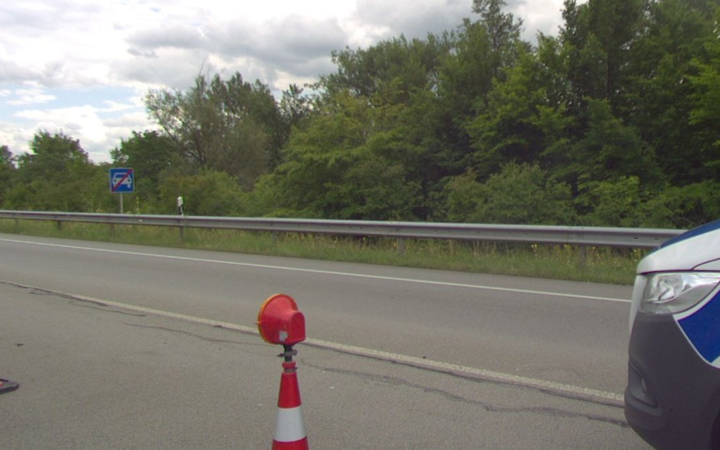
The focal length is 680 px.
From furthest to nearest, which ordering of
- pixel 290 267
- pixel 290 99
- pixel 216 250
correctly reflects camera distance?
pixel 290 99 > pixel 216 250 > pixel 290 267

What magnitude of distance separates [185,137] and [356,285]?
44146mm

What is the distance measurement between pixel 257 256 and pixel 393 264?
154 inches

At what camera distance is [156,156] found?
52487mm

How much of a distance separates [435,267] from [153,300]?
4.87 m

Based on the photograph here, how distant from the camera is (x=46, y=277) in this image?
12.9 m

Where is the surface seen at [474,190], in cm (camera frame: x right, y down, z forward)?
(289, -83, 1687)

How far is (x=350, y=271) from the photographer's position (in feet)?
40.8

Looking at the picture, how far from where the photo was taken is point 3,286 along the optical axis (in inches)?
466

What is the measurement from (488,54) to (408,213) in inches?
227

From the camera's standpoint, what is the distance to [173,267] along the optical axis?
13.8 m

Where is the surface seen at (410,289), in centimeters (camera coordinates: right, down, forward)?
(77, 92, 1009)

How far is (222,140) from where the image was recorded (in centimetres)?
5231

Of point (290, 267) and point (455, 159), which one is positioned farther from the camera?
point (455, 159)

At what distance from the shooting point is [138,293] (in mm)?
10691

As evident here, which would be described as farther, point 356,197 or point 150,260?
point 356,197

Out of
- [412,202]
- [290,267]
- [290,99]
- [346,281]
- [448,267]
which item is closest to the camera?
[346,281]

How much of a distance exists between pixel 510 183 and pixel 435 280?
5.36 m

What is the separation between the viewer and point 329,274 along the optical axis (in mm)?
12178

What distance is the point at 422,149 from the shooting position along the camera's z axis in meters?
21.1

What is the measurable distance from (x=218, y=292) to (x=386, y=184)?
963cm

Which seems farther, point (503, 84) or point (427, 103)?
point (427, 103)

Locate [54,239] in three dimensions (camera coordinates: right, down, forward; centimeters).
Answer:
(-987, 42, 2336)
